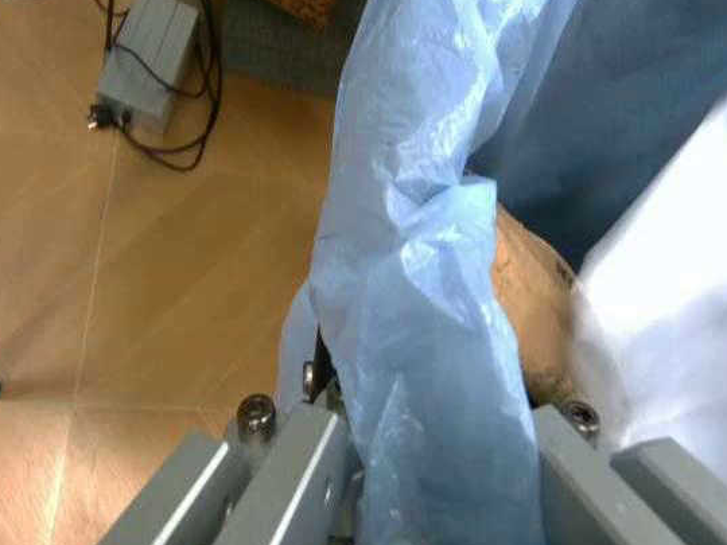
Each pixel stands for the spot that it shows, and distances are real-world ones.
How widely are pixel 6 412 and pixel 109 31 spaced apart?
0.628 meters

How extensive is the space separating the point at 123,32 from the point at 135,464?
66.3cm

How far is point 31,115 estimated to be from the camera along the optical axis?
85.5cm

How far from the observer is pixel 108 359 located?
2.513ft

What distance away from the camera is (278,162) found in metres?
1.008

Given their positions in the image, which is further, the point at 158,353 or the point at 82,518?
the point at 158,353

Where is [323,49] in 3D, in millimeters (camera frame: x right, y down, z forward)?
(-90, -386, 1020)

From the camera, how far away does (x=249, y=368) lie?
844mm

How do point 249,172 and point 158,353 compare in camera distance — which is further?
point 249,172

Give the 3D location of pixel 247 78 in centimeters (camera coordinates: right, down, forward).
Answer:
(-27.7, -34.7, 105.0)

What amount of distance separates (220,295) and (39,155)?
401mm

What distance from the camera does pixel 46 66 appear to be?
0.895m

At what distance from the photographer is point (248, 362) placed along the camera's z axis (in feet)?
2.781

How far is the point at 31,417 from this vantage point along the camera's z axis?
2.302 ft

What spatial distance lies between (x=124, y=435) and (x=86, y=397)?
8.1cm

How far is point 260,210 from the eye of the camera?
37.65 inches

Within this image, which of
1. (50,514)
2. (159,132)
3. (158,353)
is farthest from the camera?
(159,132)

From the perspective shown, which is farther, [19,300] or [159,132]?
[159,132]

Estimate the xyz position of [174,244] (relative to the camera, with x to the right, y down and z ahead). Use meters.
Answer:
(-0.377, -0.042, 0.870)

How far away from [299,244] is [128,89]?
0.420 meters

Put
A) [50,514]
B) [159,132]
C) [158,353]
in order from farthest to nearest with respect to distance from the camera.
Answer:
[159,132] → [158,353] → [50,514]

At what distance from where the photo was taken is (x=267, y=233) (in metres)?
0.946

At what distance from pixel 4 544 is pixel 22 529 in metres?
0.024
